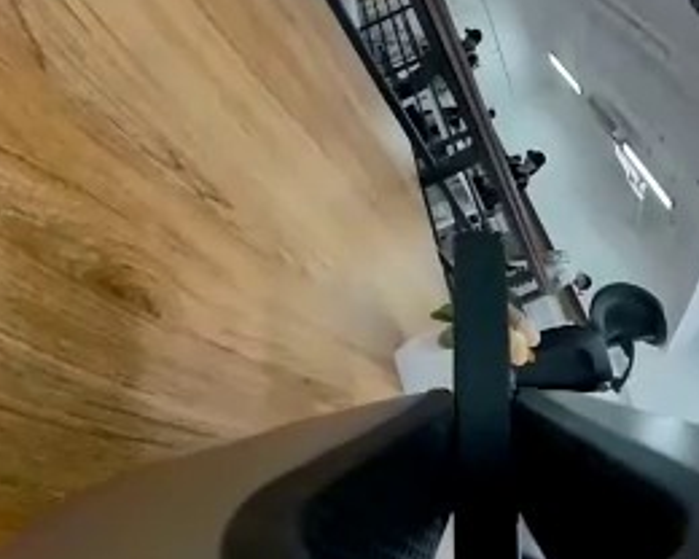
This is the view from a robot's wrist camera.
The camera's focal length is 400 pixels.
What's the distance from my viewpoint to the spot at 356,283 in millimetres? Answer in JSON.
Answer: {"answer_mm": 424}
Would the spot at 165,235 be more than 300 millimeters from the camera in this shot? Answer in JSON.
Answer: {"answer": false}
Check: the spot at 463,87 nearer than 2000 millimeters to camera? Answer in JSON.
Answer: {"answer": true}
Compare the depth of the spot at 439,47 and the spot at 471,431. Which is farther? Answer in JSON.
Answer: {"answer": "spot at 439,47"}
Give an estimate of the distance between the spot at 165,235 and the spot at 108,95. Report lengths in millimetres. Answer in JSON.
Answer: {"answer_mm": 81}
